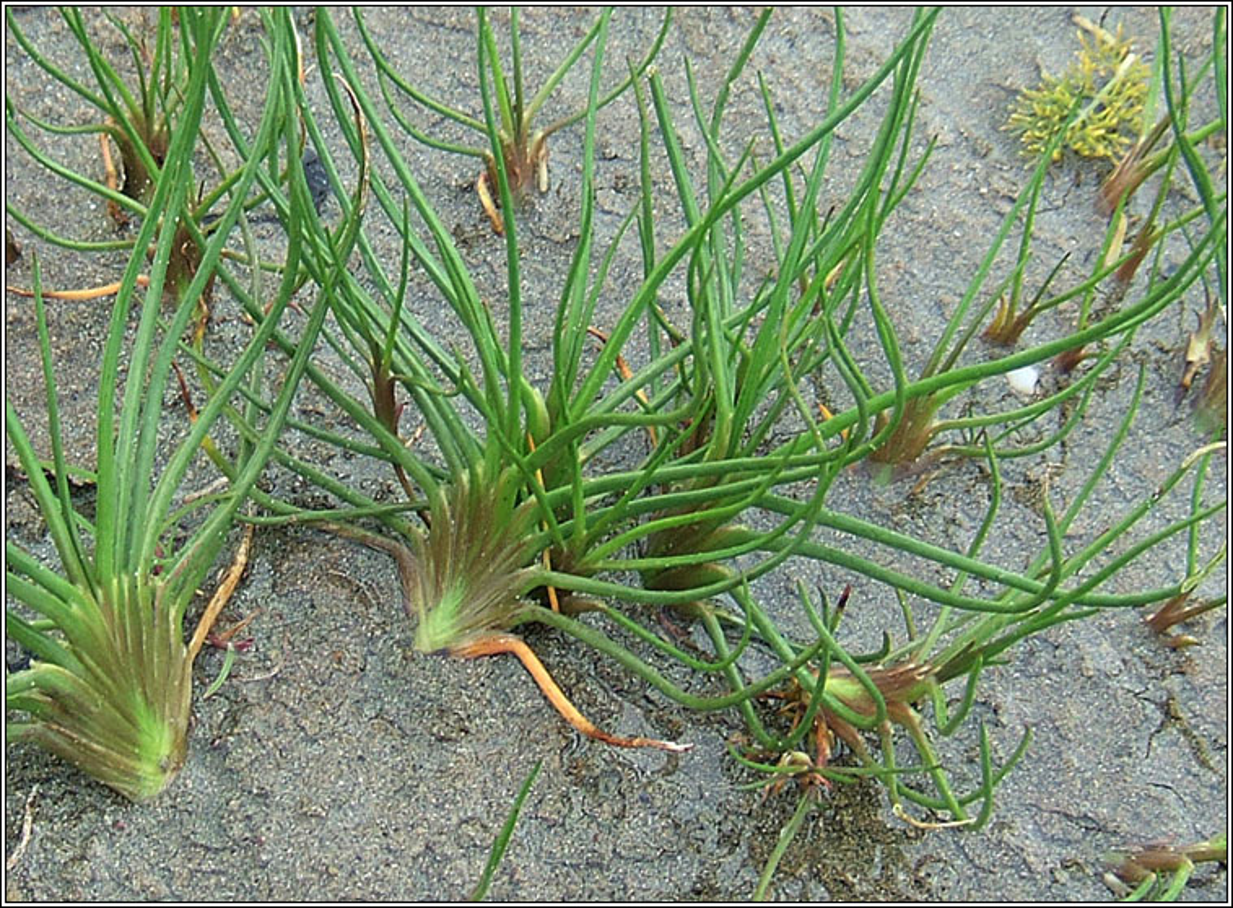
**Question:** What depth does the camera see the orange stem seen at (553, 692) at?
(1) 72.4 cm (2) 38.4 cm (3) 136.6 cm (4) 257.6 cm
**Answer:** 2

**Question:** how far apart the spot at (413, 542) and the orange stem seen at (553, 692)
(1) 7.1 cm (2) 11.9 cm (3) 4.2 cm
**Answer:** 3

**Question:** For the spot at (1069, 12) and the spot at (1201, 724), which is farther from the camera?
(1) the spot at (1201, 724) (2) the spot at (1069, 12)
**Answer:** 2

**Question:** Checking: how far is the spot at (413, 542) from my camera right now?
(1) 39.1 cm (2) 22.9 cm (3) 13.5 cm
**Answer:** 1

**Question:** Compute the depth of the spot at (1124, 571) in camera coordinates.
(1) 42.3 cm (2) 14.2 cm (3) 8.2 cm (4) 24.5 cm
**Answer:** 1

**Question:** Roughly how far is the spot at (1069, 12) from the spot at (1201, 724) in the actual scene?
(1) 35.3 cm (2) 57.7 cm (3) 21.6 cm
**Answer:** 3

